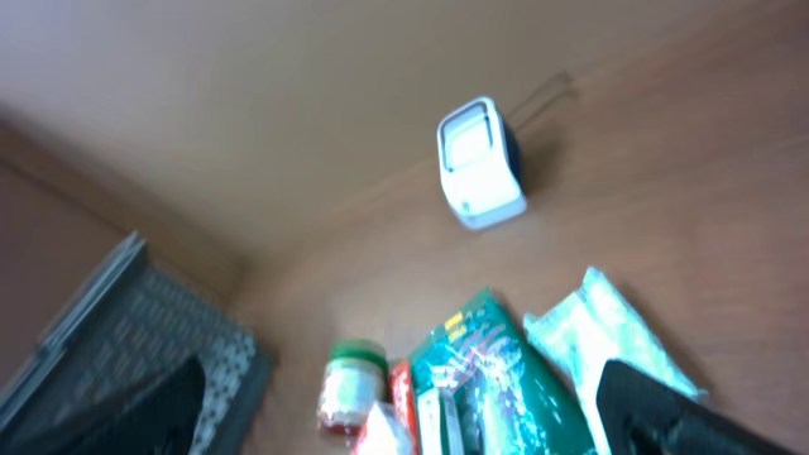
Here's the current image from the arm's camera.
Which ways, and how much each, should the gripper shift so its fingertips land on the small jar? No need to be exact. left by 2 inches, down by 10 inches, forward by 10 inches
